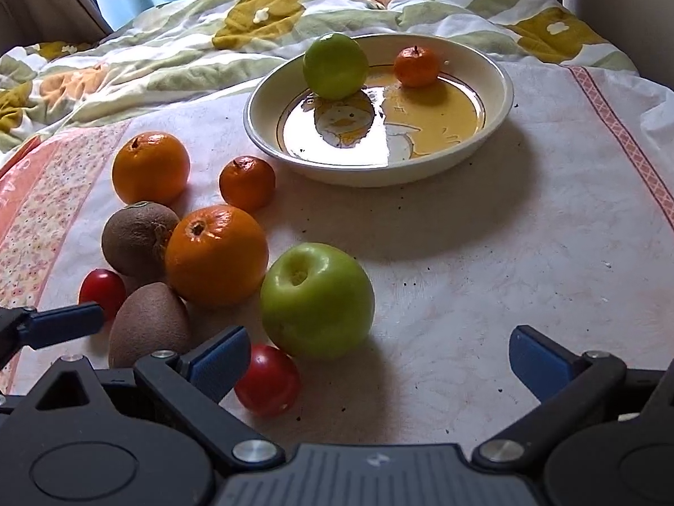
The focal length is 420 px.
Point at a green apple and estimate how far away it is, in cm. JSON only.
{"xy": [315, 291], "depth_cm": 17.1}
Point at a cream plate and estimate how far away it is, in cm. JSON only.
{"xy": [391, 133], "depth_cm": 30.3}
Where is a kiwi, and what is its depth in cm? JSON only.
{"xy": [137, 232], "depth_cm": 22.1}
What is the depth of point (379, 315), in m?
0.214
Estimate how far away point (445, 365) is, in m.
0.191
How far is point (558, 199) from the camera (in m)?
0.254
